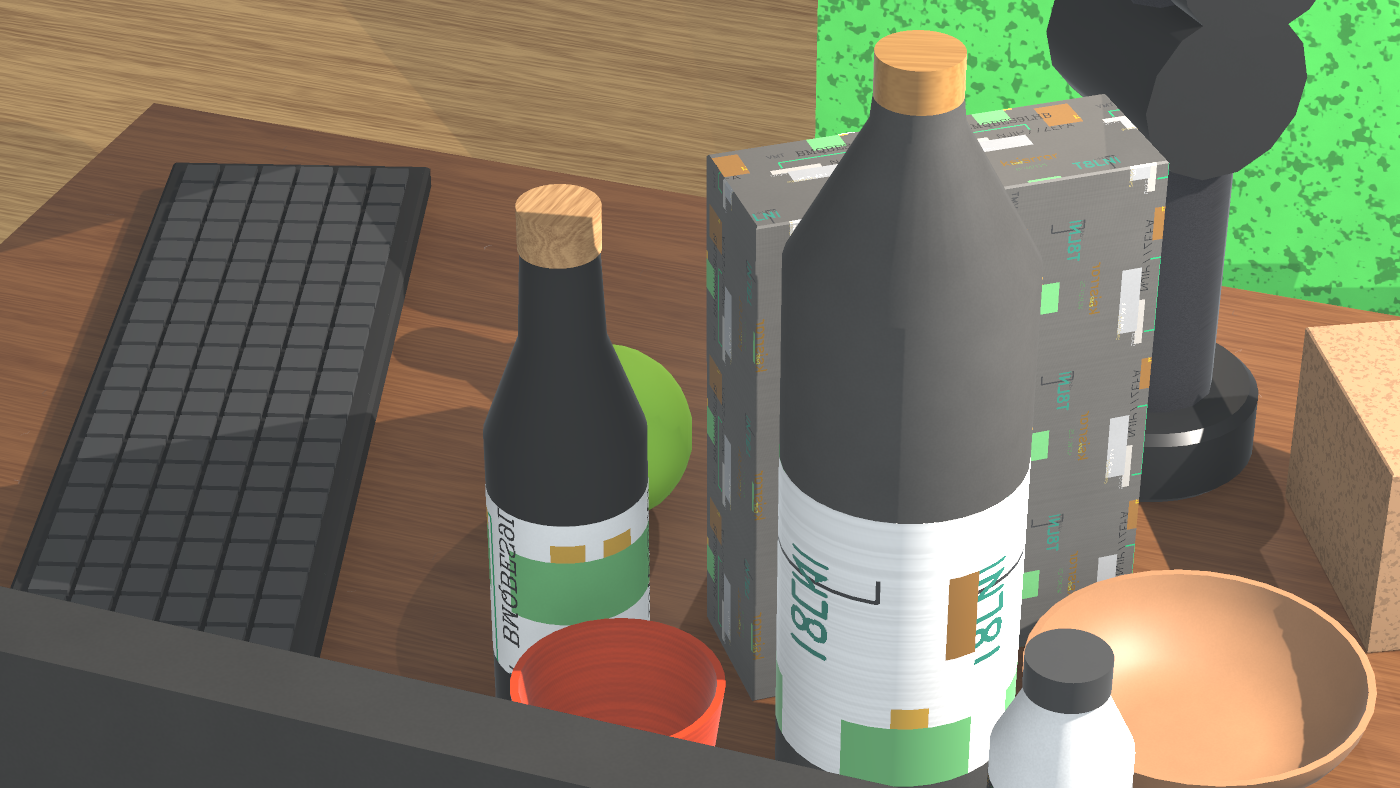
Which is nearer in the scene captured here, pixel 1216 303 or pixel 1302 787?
pixel 1302 787

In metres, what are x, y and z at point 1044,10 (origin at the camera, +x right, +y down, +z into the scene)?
(0.264, -0.294, 2.379)

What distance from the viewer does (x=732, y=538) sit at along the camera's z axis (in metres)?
1.20

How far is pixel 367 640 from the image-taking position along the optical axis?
1.25 metres

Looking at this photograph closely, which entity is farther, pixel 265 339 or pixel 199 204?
pixel 199 204

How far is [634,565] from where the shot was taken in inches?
45.02

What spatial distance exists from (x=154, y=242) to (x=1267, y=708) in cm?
59.5

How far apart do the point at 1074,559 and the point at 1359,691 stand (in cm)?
12.4

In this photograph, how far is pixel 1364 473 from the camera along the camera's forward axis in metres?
1.23

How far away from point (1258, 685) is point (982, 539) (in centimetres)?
20.5

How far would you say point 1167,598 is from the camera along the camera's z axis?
1.23 m

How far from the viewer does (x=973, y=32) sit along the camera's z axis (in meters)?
2.41

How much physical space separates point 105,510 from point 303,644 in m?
0.13

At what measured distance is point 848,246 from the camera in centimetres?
101.3

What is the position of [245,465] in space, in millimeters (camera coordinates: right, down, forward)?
(-195, 31, 1331)

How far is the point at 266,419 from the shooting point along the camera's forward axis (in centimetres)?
135.7

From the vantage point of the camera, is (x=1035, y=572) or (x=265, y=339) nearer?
(x=1035, y=572)
